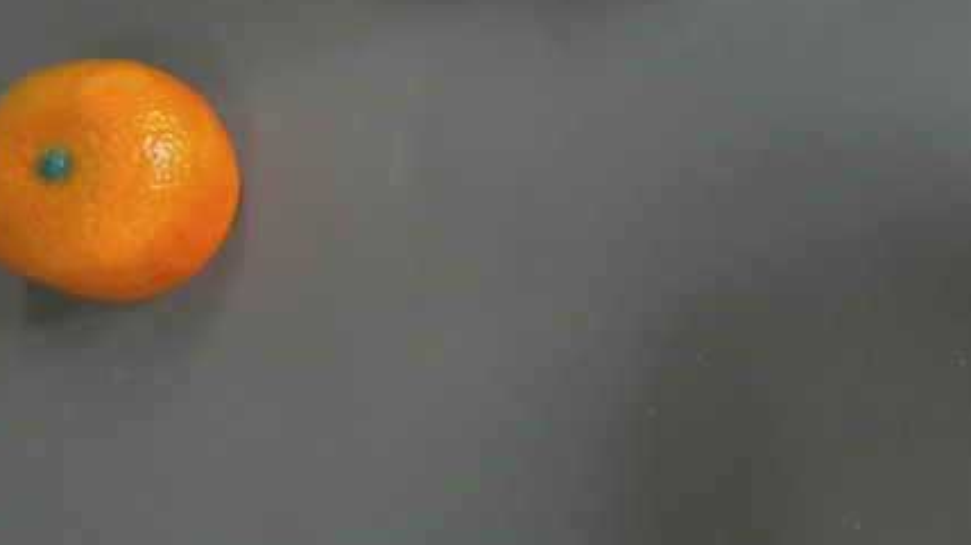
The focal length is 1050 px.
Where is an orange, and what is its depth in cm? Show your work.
Pixel: (105, 182)
Opposite edges: (67, 290), (142, 66)
Size in pixels = sqrt((142 - 67)^2 + (290 - 66)^2) = 236 px
True size: about 6.6 cm
Distance = focal length * true size / size in pixels = 1050 * 6.6 / 236 = 29.4 cm
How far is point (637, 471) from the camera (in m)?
0.315
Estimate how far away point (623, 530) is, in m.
0.313
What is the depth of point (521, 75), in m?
0.337
